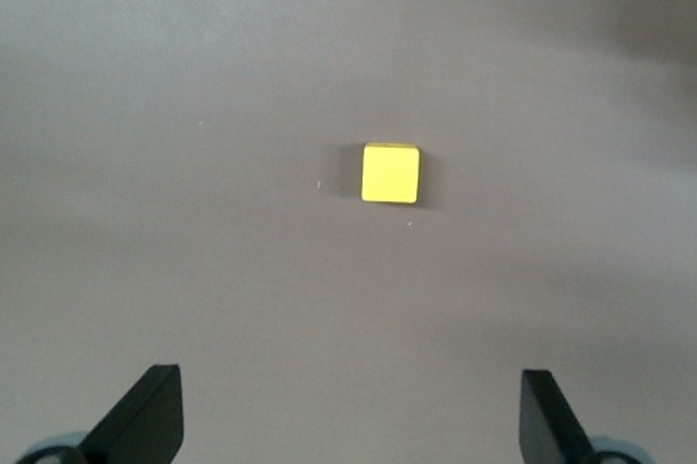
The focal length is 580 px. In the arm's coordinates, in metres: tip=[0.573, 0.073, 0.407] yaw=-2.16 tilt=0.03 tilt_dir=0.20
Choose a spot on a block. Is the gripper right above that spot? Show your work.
Block: pixel (393, 175)
Going straight down, the gripper lands at: (388, 203)
Gap right in the picture: about 0.004 m
Gap up in the picture: about 0.025 m
Picture right, in the arm's axes = (cos(yaw), sin(yaw)) = (cos(-2.16), sin(-2.16)) = (-0.556, -0.831)
Picture up, in the arm's axes = (-sin(yaw), cos(yaw)) = (0.831, -0.556)
Move = gap right * picture right + gap up * picture up = 0.004 * (-0.556, -0.831) + 0.025 * (0.831, -0.556) = (0.019, -0.017) m
Target = tip + move = (0.573, 0.073) + (0.019, -0.017) = (0.592, 0.056) m
Distance to move = sqrt(0.019^2 + (-0.017)^2) = 0.025 m
Lined up (within 0.02 m)? 0.025 >= 0.02, so no
